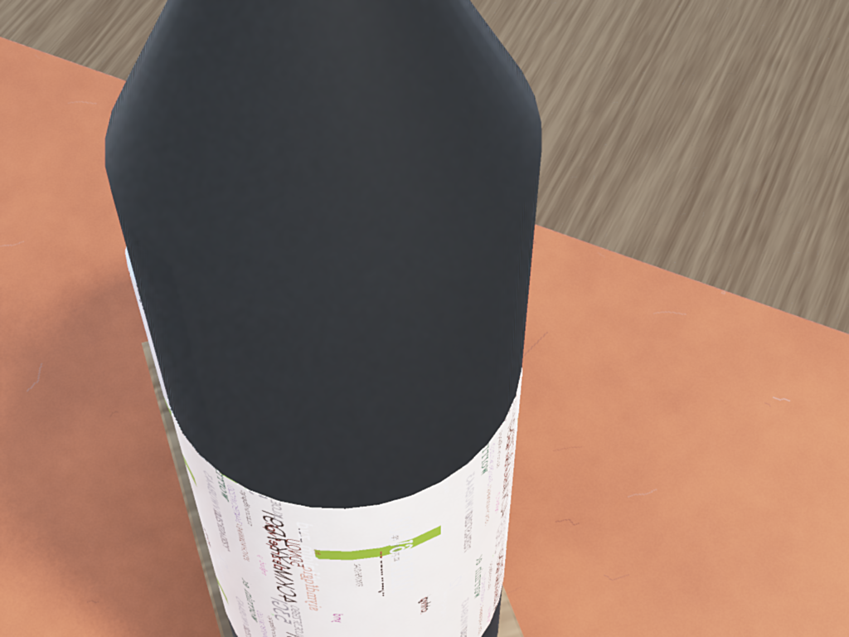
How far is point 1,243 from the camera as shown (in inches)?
25.74

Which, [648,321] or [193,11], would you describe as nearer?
[193,11]

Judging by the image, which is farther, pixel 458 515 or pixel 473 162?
pixel 458 515

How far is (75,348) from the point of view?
0.619 m

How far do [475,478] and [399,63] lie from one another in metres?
0.126

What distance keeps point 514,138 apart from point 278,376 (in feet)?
0.216

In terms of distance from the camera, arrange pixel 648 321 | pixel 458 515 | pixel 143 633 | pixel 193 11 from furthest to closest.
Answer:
1. pixel 648 321
2. pixel 143 633
3. pixel 458 515
4. pixel 193 11

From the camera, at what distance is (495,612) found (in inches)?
17.22

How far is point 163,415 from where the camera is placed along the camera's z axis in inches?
20.59

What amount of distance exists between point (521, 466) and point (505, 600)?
0.362 ft

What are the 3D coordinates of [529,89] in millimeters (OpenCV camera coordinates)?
(21, -47, 291)

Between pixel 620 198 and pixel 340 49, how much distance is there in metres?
1.664

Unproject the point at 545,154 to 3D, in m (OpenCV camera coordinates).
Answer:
(0.164, -0.221, 1.926)

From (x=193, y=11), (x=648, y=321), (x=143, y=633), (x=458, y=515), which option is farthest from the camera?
(x=648, y=321)

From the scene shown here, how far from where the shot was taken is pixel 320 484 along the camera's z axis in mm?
316

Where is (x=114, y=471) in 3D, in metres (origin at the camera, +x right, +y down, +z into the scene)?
(-0.127, 0.062, 0.583)

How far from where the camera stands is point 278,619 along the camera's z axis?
38.4 centimetres

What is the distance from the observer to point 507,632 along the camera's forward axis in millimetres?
472

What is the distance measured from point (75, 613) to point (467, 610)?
20.8cm

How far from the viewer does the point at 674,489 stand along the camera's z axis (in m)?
0.577

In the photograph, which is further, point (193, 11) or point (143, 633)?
point (143, 633)

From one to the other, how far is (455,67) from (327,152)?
2.9cm

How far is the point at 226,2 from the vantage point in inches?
9.54
